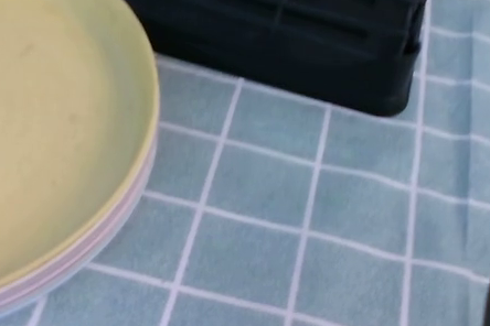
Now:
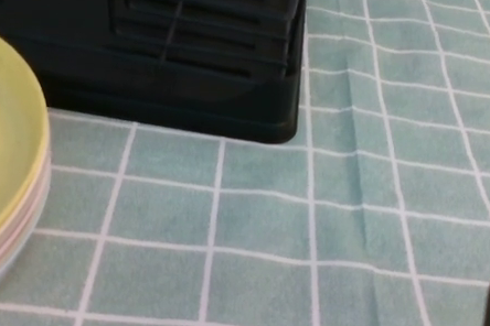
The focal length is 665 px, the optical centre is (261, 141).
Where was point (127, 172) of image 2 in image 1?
[229, 136]
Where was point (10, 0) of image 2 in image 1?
out of view
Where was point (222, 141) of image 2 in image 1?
[328, 108]
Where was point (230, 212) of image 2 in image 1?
[328, 192]
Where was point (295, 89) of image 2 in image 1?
[413, 64]
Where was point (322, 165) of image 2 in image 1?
[431, 148]
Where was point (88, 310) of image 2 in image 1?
[183, 282]
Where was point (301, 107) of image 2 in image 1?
[416, 75]
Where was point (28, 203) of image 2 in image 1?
[134, 180]
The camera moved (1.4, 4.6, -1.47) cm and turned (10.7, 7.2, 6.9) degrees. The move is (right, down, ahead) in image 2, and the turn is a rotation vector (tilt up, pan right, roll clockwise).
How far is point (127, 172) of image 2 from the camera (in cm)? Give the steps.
Same point in image 1: (229, 136)
Lens distortion: small
With the camera's turn undone = (229, 136) rotated by (-10.7, -7.2, -6.9) degrees = (150, 271)
Shift in y = 271 - 172 = 99 px
Pixels from centre = 271 - 141 = 130 px
Depth = (focal length * move down - pixels from centre * move ahead) / shift = (665 * 4.6 - 130 * (-1.47)) / 99 = (3059 - (-191.1)) / 99 = 3250.1 / 99 = 32.8 cm
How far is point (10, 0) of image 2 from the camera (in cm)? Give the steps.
Same point in image 1: out of view, so can't triangulate
Depth: about 40.4 cm
